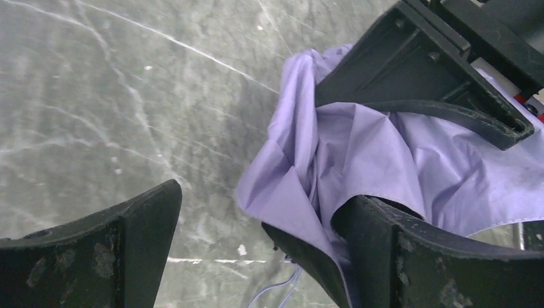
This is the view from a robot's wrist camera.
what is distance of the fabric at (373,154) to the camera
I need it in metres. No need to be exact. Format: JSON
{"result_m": 0.14}

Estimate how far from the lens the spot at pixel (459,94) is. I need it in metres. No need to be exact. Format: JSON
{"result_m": 0.15}

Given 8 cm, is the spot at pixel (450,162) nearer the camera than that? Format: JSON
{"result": false}

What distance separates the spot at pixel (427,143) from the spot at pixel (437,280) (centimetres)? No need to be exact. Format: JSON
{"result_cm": 11}

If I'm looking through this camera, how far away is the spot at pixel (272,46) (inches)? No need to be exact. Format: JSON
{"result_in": 10}

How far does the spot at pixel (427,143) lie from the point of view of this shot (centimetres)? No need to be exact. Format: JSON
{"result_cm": 15}

